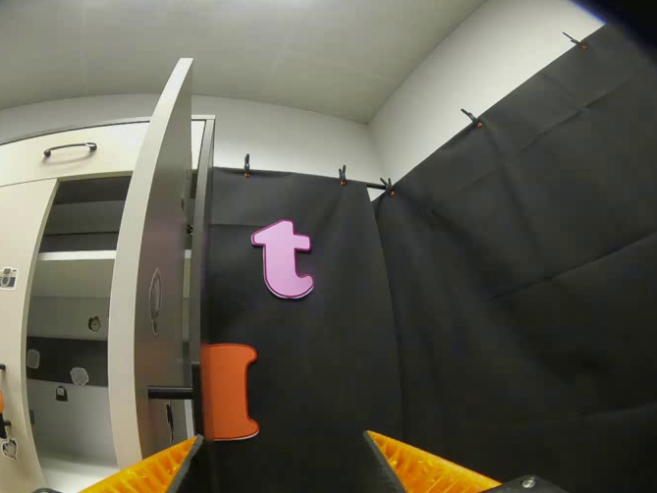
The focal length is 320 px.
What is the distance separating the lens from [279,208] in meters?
1.02

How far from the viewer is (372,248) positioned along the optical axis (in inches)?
41.71

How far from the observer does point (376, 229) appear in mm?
1112

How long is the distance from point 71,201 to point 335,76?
180.2 centimetres

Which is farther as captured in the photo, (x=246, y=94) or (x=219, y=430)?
(x=246, y=94)

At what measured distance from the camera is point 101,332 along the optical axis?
0.54 meters

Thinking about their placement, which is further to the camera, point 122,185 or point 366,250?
point 366,250

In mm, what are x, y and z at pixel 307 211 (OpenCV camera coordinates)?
(-67, -134, 1054)

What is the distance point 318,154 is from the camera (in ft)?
5.89

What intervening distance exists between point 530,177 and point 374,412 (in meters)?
0.83

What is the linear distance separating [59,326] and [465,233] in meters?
1.07

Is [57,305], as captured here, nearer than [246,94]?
Yes

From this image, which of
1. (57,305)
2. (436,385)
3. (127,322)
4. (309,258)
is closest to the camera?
(127,322)

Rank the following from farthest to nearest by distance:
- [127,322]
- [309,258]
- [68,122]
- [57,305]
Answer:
[68,122] > [309,258] > [57,305] > [127,322]

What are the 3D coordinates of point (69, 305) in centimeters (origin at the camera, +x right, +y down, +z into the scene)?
(-58.9, 13.1, 52.7)

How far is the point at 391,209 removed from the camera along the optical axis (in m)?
1.15

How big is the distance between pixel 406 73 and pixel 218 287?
184.4 centimetres

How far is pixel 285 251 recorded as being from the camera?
3.119 feet

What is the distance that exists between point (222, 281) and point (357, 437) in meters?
0.64

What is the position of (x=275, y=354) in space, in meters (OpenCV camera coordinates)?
(-0.139, 0.327, 0.790)

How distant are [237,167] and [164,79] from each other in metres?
1.26

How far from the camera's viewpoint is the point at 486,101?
3.576ft

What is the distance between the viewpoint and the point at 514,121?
0.69m
